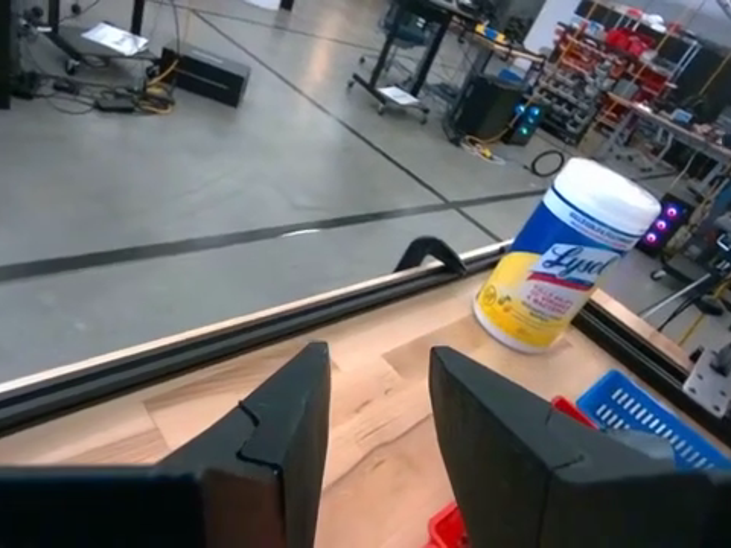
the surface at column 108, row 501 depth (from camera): 0.03 metres
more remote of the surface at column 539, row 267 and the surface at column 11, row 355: the surface at column 11, row 355
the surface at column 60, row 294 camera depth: 1.36 metres
